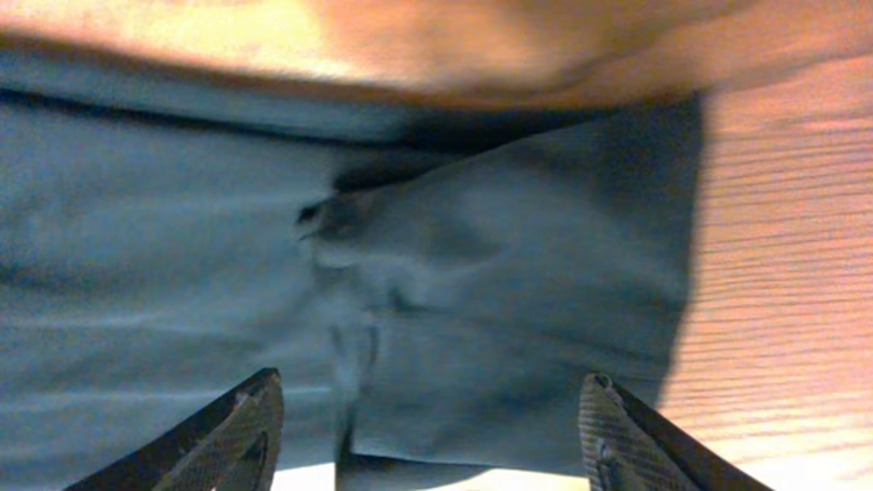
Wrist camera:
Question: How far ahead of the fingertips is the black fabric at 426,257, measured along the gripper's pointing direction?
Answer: 6.6 centimetres

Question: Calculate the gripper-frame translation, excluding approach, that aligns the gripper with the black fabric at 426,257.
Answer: left by 0.2 centimetres, then up by 0.3 centimetres

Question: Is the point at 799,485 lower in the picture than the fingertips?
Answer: yes

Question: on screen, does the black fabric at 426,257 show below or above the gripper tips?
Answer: above

